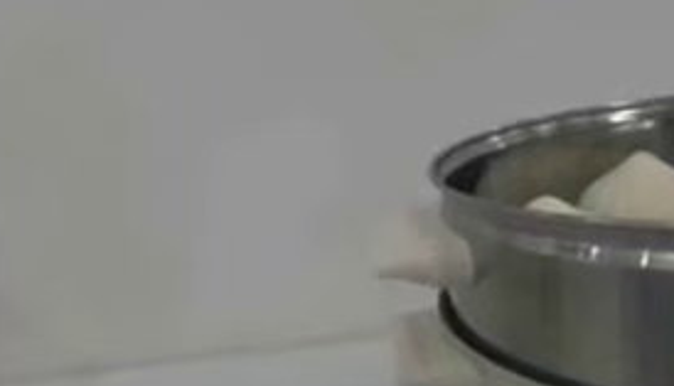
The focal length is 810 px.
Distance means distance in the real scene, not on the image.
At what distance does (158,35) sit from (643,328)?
50.4 cm

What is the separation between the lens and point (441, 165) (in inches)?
17.21

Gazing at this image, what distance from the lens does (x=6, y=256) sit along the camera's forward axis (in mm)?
723

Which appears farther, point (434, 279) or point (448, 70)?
point (448, 70)

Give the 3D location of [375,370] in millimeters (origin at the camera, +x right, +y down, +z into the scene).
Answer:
(31, 152, 695)

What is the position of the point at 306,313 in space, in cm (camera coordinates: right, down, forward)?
(-3.1, 11.3, 76.0)

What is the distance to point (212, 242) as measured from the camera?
2.417 feet

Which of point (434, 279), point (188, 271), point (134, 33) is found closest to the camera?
point (434, 279)

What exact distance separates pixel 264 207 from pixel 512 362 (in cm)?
41.3

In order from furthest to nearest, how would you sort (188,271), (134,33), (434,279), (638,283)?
1. (188,271)
2. (134,33)
3. (434,279)
4. (638,283)

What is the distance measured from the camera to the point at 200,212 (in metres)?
0.730

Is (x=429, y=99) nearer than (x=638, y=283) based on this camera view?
No

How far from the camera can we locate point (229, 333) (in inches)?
29.82

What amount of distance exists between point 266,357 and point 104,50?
12.22 inches

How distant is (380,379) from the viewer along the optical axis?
675 millimetres

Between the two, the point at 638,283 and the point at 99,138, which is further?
the point at 99,138

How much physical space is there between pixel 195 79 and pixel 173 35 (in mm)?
42

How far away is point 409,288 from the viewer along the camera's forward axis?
76.2 centimetres

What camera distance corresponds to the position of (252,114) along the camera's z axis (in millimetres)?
714

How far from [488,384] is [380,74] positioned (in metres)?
0.397

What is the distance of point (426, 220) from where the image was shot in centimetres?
40.3

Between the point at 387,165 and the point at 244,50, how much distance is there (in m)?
0.163

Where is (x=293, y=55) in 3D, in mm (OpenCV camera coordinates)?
(-39, -119, 706)
